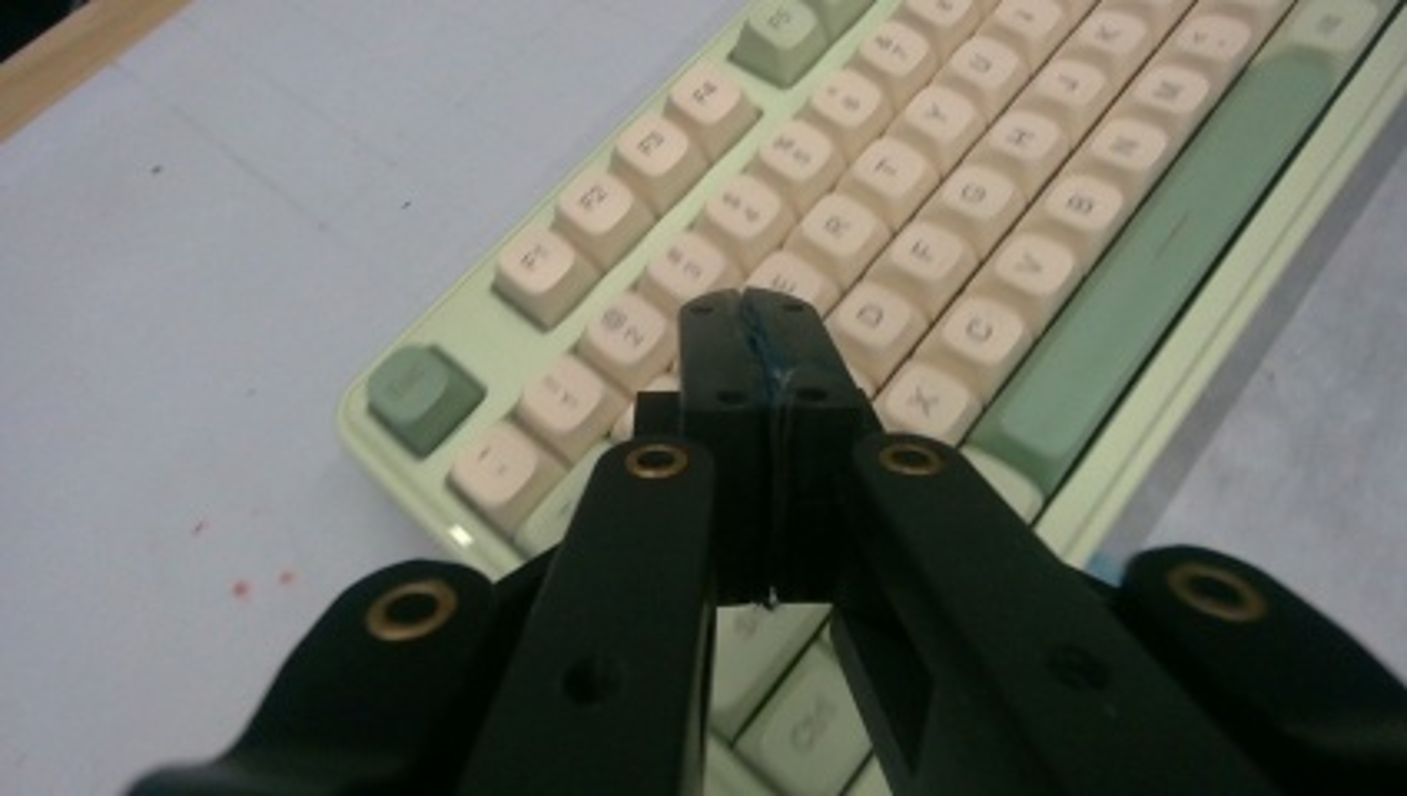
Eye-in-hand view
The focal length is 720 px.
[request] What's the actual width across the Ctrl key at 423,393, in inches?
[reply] about 0.8 inches
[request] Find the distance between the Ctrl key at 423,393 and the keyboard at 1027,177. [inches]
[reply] about 5.4 inches
